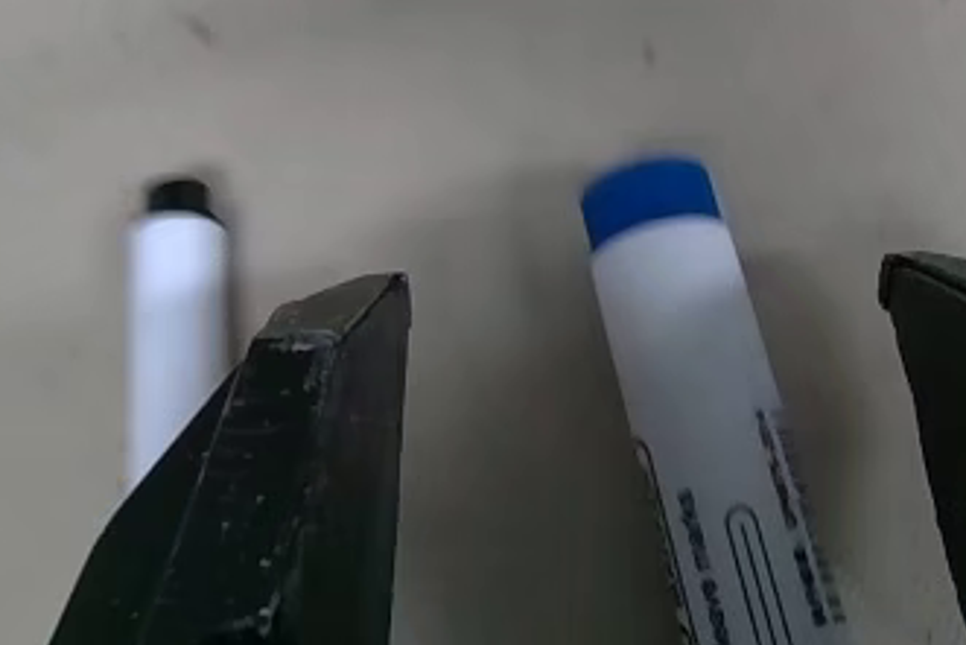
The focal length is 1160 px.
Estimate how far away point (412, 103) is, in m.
0.134
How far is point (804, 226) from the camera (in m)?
0.125
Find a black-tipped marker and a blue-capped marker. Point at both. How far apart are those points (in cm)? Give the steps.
Black-tipped marker: pixel (182, 316), depth ≈ 12.1 cm
Blue-capped marker: pixel (728, 526), depth ≈ 10.2 cm
Gap across the image ≈ 5.7 cm
Depth gap = 12.1 - 10.2 = 1.9 cm
Total distance = sqrt(gap across the image^2 + depth gap^2) = sqrt(5.7^2 + 1.9^2) = 6.0 cm
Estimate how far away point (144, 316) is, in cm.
12.1
